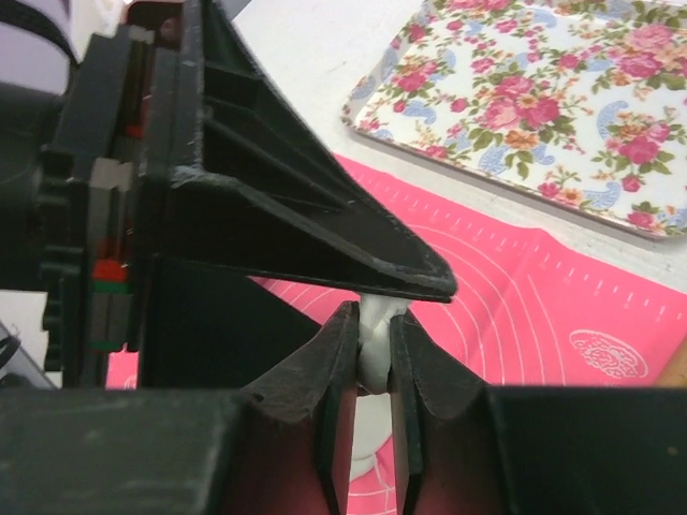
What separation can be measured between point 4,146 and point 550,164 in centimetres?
33.0

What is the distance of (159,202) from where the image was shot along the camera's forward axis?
0.295 feet

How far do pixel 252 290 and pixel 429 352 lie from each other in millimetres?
96

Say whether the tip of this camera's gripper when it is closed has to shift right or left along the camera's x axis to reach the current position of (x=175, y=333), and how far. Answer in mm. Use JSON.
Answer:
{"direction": "left", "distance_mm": 64}

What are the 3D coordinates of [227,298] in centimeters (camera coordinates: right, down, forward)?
(-4.2, 1.5, 17.2)

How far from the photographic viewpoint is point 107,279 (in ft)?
0.339

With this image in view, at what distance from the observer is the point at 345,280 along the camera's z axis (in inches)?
4.56

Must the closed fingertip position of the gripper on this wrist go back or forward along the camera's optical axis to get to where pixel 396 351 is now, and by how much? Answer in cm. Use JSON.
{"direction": "back", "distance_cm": 4.4}

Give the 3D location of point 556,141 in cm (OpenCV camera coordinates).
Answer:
(16.6, -9.1, 34.9)

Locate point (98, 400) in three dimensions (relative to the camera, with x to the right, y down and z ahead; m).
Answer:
(-0.017, 0.010, 0.034)

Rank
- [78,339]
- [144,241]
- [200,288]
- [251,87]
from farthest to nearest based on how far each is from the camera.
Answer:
1. [200,288]
2. [251,87]
3. [78,339]
4. [144,241]

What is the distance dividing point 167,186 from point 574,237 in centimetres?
29.6

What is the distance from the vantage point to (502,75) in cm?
39.5

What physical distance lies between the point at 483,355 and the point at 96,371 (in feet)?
0.753

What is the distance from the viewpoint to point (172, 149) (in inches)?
3.59

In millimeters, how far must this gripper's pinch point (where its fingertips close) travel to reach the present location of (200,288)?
65

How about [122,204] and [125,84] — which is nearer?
[122,204]

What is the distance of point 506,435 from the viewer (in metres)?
0.033

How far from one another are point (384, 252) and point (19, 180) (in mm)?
90

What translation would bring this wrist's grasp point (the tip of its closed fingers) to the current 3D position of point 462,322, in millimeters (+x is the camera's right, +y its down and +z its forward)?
(71, 26, 163)

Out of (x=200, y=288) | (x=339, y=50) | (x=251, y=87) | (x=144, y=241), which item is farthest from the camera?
(x=339, y=50)

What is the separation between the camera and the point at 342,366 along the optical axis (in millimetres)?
96

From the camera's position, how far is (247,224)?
0.098 m

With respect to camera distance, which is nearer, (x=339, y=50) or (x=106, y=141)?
(x=106, y=141)

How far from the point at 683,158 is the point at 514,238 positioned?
5.20 inches

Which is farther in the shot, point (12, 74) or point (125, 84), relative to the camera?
point (12, 74)

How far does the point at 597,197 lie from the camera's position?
1.040 feet
